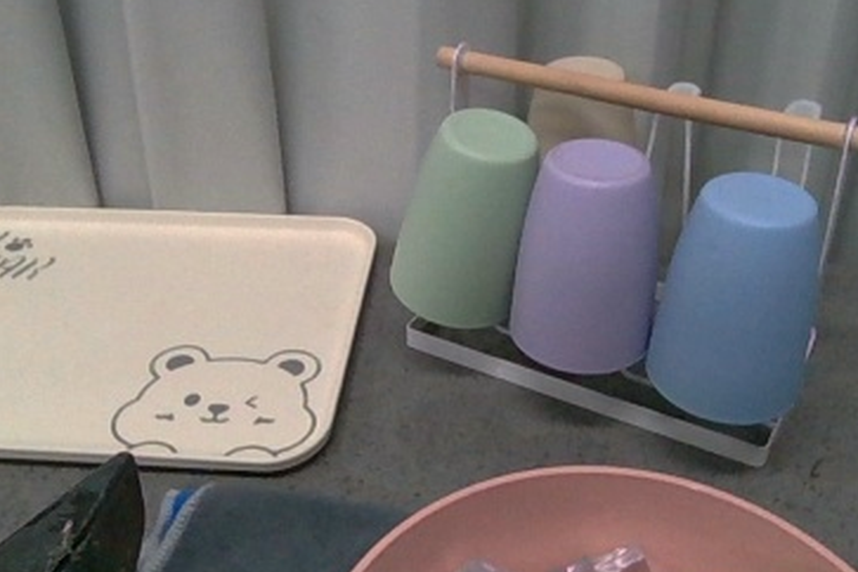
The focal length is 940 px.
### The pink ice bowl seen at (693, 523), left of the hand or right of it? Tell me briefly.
Right, no doubt.

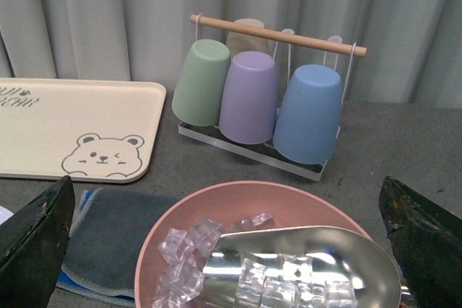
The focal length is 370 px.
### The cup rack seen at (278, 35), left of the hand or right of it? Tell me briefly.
Right, no doubt.

